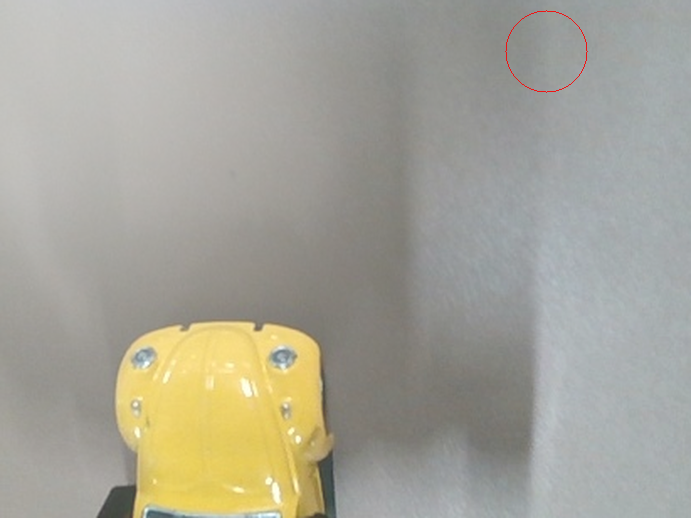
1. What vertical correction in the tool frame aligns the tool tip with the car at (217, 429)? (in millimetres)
Approximately 32 millimetres up.
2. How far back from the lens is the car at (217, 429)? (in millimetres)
Roughly 133 millimetres from the viewpoint.
